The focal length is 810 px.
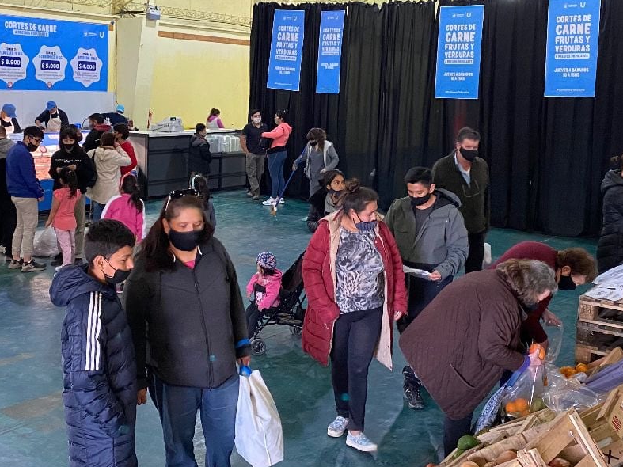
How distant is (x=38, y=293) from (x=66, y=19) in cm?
976

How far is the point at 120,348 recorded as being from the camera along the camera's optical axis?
2.94 m

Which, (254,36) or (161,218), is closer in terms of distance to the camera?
(161,218)

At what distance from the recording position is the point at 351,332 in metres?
4.39

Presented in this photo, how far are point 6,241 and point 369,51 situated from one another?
6.44 meters

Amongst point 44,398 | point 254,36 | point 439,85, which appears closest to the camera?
point 44,398

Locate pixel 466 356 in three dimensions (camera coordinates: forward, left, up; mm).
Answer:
(3627, -695, -551)

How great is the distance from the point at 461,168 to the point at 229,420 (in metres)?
3.58

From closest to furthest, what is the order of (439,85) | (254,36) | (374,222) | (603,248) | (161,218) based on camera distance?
(161,218) → (374,222) → (603,248) → (439,85) → (254,36)

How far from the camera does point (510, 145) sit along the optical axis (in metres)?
11.2

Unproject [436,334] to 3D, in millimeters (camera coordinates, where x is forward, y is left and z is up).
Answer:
(3693, -570, -460)

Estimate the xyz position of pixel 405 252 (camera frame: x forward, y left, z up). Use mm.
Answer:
(4995, -579, -119)

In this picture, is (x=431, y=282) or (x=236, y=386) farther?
(x=431, y=282)

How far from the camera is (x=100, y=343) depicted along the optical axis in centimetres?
284

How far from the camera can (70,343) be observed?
2826 millimetres

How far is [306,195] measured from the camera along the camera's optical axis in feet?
44.5

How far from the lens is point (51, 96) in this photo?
15900mm

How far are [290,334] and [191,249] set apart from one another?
3.28 meters

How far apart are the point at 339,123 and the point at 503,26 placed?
319cm

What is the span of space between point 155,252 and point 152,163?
9629 mm

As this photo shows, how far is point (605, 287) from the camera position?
5.09 metres

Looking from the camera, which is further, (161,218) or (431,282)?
(431,282)

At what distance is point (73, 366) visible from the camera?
2.83 metres
